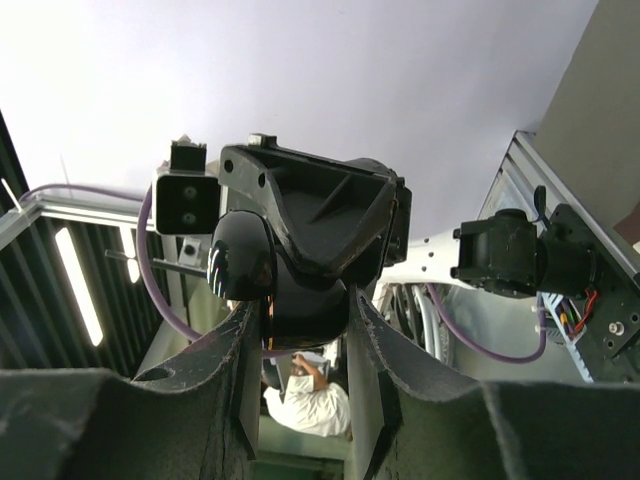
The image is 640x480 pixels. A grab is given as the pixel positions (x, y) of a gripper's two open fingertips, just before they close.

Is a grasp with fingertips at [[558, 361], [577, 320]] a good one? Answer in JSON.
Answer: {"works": false, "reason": "misses"}

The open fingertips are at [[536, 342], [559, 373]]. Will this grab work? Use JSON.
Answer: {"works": false, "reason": "slips"}

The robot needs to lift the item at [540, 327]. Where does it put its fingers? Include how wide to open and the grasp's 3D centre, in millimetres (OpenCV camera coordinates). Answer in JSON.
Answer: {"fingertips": [[539, 375], [555, 337]], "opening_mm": 55, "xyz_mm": [271, 136, 463]}

